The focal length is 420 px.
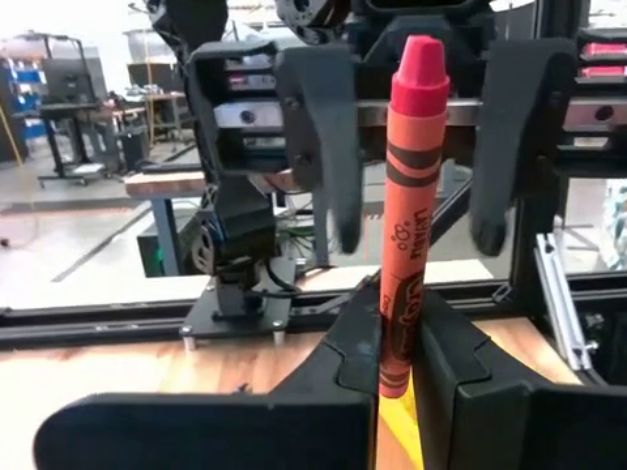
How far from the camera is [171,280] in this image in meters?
0.68

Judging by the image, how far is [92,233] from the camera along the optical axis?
3.74m

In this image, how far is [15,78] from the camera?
4843mm

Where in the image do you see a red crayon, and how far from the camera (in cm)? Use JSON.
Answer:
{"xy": [404, 208], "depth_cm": 7.5}

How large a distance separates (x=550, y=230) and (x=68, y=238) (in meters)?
3.94

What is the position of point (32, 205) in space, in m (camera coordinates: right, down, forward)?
(-2.903, -0.304, 4.628)

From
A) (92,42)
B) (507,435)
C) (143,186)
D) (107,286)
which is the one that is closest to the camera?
(507,435)

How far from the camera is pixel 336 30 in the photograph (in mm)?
267

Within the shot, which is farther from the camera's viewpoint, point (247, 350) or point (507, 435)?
point (247, 350)

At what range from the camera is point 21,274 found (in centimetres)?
301.0

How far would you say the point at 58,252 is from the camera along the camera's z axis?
3.36 meters

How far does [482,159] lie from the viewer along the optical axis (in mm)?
116

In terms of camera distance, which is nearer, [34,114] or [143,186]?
[143,186]

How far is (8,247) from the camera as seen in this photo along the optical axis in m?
3.56

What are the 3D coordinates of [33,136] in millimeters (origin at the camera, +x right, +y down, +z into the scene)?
(-3277, -1160, 5254)

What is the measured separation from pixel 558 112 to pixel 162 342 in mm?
509

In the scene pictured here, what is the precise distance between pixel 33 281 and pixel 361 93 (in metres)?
3.31

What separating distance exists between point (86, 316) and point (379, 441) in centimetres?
42.6
